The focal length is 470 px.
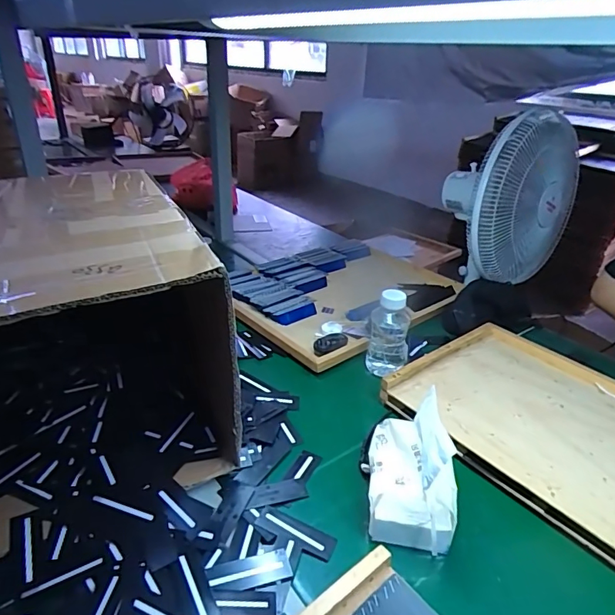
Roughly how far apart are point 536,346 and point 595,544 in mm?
404

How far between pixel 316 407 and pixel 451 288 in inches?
20.39

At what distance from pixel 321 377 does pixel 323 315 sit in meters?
0.198

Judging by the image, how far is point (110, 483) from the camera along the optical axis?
53.0 cm

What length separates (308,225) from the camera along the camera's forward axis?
1.473m

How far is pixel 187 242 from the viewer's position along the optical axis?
50.0 centimetres

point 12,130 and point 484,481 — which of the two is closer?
point 484,481

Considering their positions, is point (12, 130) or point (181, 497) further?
point (12, 130)

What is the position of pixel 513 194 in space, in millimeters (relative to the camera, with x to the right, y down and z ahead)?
(456, -250, 1032)

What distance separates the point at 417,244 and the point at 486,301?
78.5 cm

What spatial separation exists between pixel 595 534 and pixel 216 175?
128.2 cm

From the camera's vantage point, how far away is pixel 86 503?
521 millimetres

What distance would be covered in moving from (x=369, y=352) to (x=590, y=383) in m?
0.365

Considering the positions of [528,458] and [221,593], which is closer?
[221,593]

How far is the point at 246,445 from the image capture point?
63.7 centimetres

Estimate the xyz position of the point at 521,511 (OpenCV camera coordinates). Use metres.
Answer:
(0.259, 0.248, 0.566)

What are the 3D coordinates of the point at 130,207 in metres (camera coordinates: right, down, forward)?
(-0.230, -0.130, 0.604)

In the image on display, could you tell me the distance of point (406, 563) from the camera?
0.534 m

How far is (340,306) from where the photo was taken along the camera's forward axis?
1004mm

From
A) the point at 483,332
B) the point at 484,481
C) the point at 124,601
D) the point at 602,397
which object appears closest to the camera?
the point at 124,601

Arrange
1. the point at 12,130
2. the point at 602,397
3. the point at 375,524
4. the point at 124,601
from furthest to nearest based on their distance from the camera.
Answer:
the point at 12,130 > the point at 602,397 > the point at 375,524 > the point at 124,601

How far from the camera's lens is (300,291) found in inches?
40.85

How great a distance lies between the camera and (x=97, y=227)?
1.772 feet
